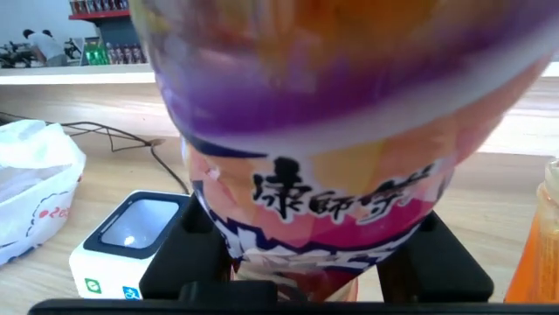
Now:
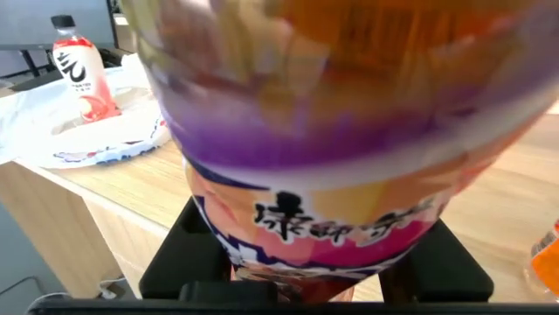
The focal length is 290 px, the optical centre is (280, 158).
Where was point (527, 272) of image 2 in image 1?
out of view
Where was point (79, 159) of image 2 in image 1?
out of view
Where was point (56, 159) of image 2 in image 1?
out of view
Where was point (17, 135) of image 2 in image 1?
out of view
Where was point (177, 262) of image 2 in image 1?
on the gripper
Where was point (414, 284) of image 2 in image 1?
on the gripper
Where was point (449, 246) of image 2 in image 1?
on the gripper
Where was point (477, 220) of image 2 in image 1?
hidden
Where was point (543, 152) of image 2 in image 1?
[461, 192]
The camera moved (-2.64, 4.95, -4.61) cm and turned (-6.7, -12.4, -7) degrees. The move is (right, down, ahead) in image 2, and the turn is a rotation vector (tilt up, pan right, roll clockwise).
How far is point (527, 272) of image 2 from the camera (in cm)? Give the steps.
In image 1: out of view, so can't triangulate
Depth ≈ 23.9 cm
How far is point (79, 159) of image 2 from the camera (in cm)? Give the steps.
In image 1: out of view, so can't triangulate
Depth ≈ 43.1 cm
